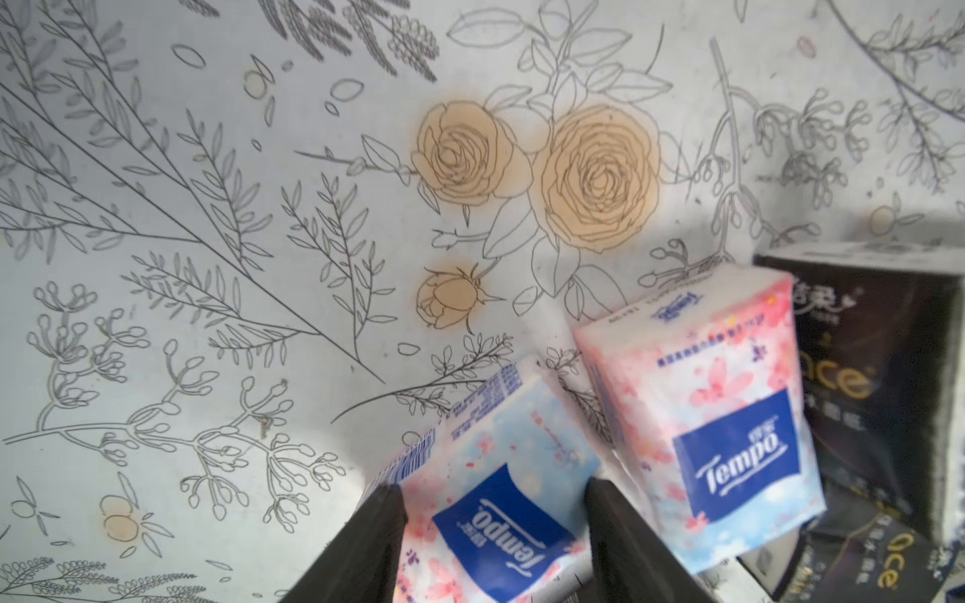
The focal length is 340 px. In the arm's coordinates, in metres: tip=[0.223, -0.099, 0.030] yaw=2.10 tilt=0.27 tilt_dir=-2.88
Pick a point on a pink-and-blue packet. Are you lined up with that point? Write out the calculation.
Pink-and-blue packet: pixel (501, 470)
Where the gripper would land: (488, 495)
Offset right in the image ≈ 0.003 m
Offset up in the image ≈ 0.011 m
Image right, in the arm's axes = (cos(yaw), sin(yaw)) = (cos(2.10), sin(2.10)) = (-0.505, 0.863)
Image up, in the arm's axes = (-sin(yaw), cos(yaw)) = (-0.863, -0.505)
Move = offset right * image right + offset up * image up = 0.003 * (-0.505, 0.863) + 0.011 * (-0.863, -0.505) = (-0.011, -0.003) m
Goal = tip + move = (0.223, -0.099) + (-0.011, -0.003) = (0.212, -0.102) m
Distance to move = sqrt((-0.011)^2 + (-0.003)^2) = 0.011 m
Lined up (within 0.02 m)? 0.011 < 0.02, so yes
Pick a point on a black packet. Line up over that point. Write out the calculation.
Black packet: pixel (877, 366)
Where the gripper would land: (488, 495)
Offset right in the image ≈ 0.090 m
Offset up in the image ≈ 0.039 m
Image right, in the arm's axes = (cos(yaw), sin(yaw)) = (cos(2.10), sin(2.10)) = (-0.505, 0.863)
Image up, in the arm's axes = (-sin(yaw), cos(yaw)) = (-0.863, -0.505)
Move = offset right * image right + offset up * image up = 0.090 * (-0.505, 0.863) + 0.039 * (-0.863, -0.505) = (-0.079, 0.058) m
Goal = tip + move = (0.223, -0.099) + (-0.079, 0.058) = (0.144, -0.041) m
Distance to move = sqrt((-0.079)^2 + 0.058^2) = 0.098 m
Lined up to begin with (within 0.02 m)? 0.098 >= 0.02, so no
